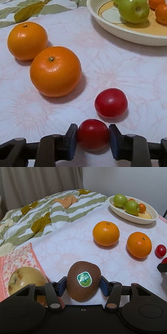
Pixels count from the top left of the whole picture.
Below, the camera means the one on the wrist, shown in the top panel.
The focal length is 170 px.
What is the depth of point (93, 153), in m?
0.16
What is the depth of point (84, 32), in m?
0.27
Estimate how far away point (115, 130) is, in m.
0.12
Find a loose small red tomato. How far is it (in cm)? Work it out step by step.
Location: (110, 103)
Edges: (94, 103), (127, 103)
Size in the image = 127 - 94 = 33 px
Physical size: about 3.4 cm
Depth = focal length * physical size / size in the image = 170 * 3.4 / 33 = 17.5 cm
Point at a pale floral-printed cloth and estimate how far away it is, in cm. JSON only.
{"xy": [146, 75], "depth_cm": 21.4}
